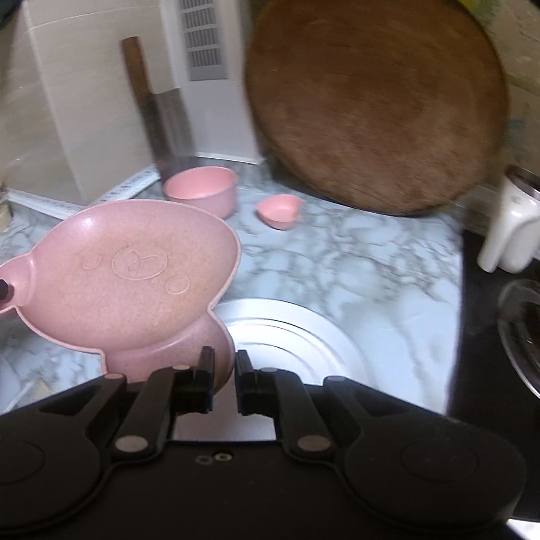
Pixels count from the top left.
Input: Which object lies further away from the lens, the small pink heart dish at x=279, y=210 or the pink bear-shaped plate at x=131, y=274?
A. the pink bear-shaped plate B. the small pink heart dish
Output: B.
Input: Is the cleaver at x=165, y=121 farther from the camera than the silver round lid at x=285, y=337, or is it the other way around?
A. the silver round lid B. the cleaver
Output: B.
Input: Hey, how wide's the small pink heart dish at x=279, y=210?
A. 12 cm B. 7 cm
Output: B.
Input: If I'm looking through this camera, how far away is the round wooden board at x=376, y=100?
A. 20 cm B. 32 cm
Output: B.
